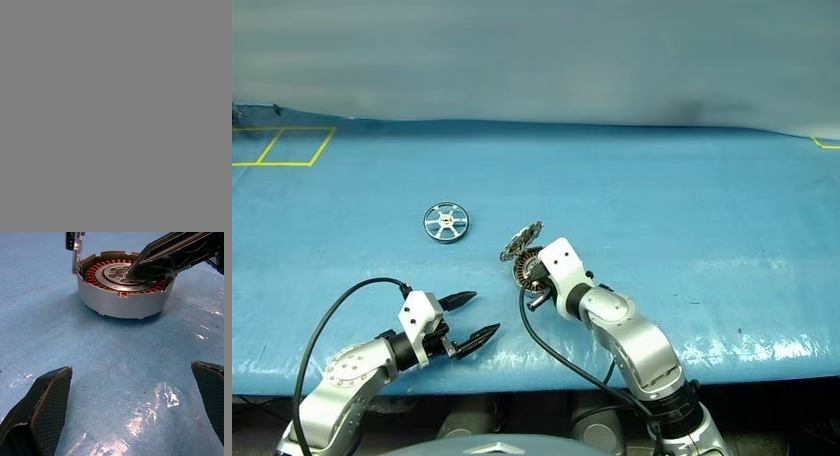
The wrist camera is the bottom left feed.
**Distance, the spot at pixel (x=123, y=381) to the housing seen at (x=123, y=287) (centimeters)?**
7.7 cm

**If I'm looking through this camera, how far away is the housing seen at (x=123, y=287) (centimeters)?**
15.1 cm

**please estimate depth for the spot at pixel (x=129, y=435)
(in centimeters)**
10.0 cm

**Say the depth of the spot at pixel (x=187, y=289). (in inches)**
8.5 in

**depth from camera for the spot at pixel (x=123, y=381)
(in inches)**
4.8 in

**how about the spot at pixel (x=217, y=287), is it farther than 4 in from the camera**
yes

